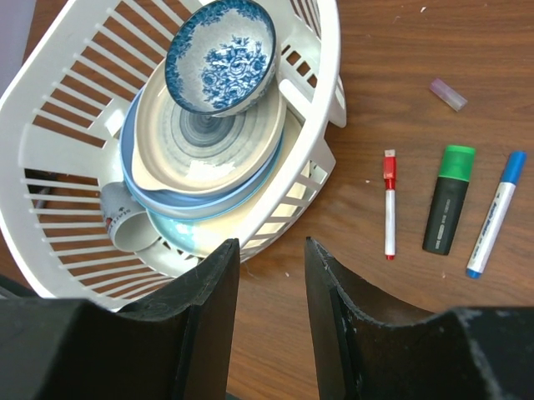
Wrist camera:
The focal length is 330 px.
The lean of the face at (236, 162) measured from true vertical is 84 deg.
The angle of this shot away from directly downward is 26 deg.
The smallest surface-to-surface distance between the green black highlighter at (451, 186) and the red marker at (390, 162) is 0.026 m.
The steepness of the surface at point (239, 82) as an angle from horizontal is 4 deg.
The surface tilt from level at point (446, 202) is 8 deg.
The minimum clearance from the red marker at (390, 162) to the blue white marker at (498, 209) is 0.064 m.
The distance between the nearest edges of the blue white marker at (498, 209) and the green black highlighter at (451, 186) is 0.018 m.
